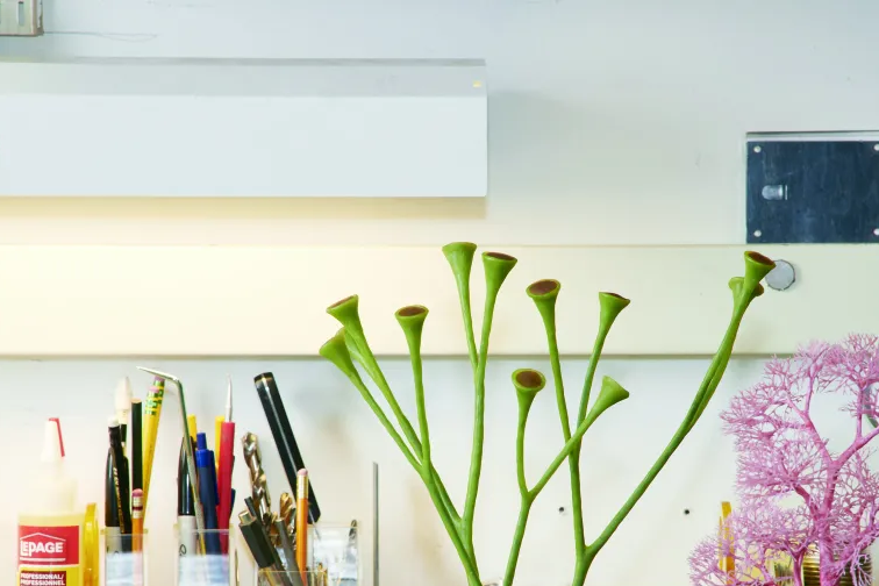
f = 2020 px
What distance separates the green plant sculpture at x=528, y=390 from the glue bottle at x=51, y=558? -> 0.34 m
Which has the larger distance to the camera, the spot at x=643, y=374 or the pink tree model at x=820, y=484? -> the spot at x=643, y=374
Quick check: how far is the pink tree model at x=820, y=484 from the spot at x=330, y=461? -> 0.37 m
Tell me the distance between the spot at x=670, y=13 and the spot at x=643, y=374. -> 0.24 m
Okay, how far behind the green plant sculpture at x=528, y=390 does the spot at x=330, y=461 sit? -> 0.22 m
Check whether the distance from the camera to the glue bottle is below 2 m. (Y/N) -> Y
